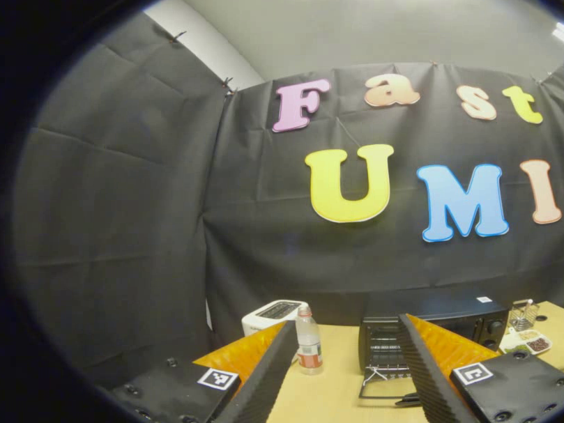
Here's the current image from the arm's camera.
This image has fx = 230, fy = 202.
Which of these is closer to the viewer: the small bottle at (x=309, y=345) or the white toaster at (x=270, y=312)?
The small bottle.
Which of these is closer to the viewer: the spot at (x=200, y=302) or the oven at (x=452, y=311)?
The oven at (x=452, y=311).
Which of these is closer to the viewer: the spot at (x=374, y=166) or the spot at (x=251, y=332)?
The spot at (x=251, y=332).
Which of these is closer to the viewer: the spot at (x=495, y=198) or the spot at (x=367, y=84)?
The spot at (x=495, y=198).
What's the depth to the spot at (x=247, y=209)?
98.4 cm.
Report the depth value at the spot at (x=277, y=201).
93.6 cm.
